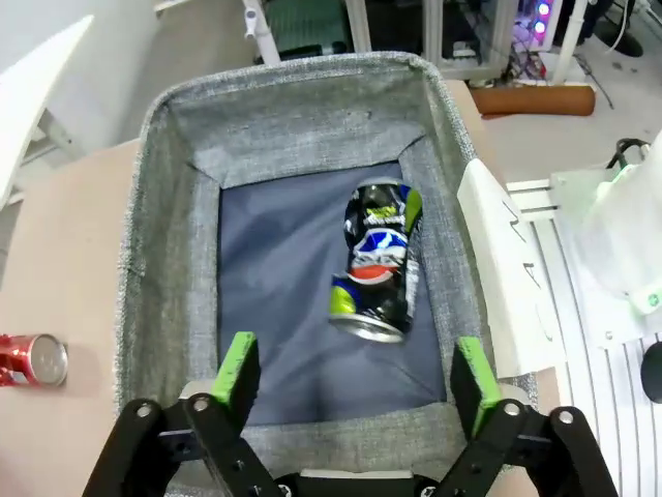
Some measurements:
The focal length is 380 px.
Prompt: Is it the red can seen at 33,360 or the point at 543,80 that's farther from the camera?
Response: Of the red can seen at 33,360 and the point at 543,80, the one sitting further away is the point at 543,80.

Prompt: Estimate the distance between the camera and the point at 461,402. [centimetres]
Response: Along the camera's viewing axis, the point at 461,402 is 12 cm out.

Prompt: quick q: the black-blue can seen at 378,260 farther from cam than the point at 264,31?
Response: Nope.

